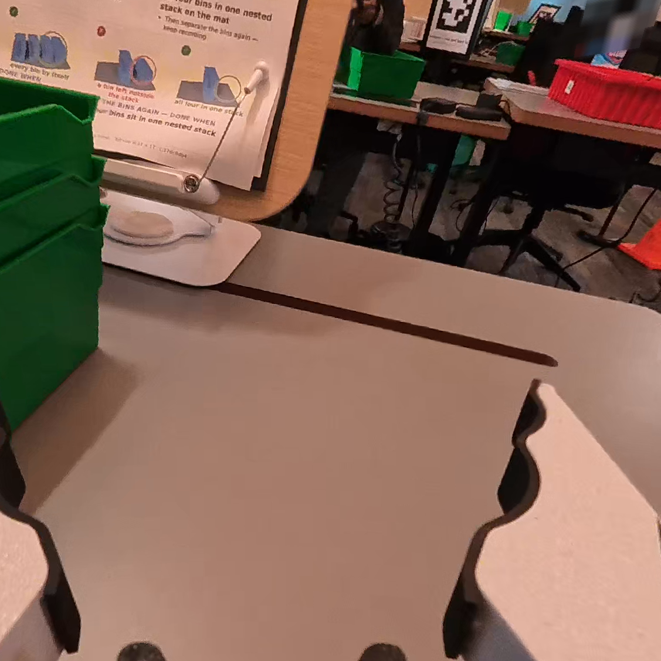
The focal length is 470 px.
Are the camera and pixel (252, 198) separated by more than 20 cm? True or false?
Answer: true
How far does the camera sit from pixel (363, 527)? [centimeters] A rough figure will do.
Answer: roughly 25 cm
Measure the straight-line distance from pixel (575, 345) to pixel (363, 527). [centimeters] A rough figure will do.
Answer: roughly 32 cm
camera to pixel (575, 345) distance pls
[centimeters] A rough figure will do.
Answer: roughly 48 cm
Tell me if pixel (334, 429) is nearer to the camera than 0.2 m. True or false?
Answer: false
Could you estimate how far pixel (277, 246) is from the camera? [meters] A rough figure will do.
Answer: roughly 0.54 m
